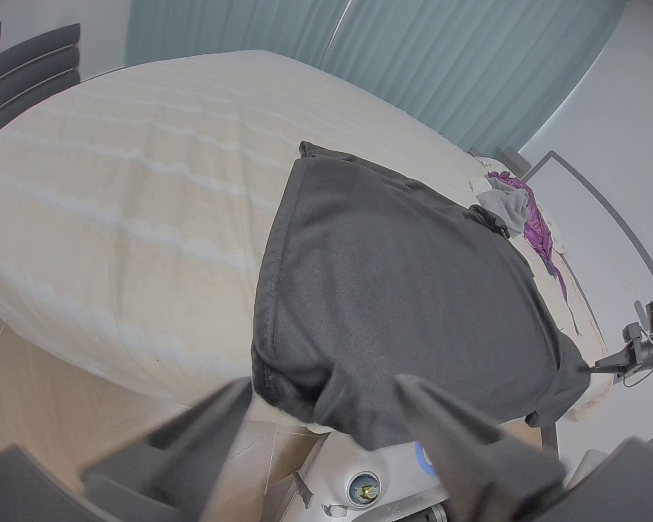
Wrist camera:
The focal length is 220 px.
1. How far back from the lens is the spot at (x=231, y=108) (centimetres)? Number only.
31.2
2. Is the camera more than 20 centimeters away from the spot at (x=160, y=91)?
Yes
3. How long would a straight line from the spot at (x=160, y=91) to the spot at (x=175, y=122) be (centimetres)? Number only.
15.5
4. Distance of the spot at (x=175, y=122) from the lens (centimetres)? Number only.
23.4
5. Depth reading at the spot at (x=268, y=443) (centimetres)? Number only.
39.7
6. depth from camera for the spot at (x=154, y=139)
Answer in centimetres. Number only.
19.9
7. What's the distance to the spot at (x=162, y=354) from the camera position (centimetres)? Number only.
11.6
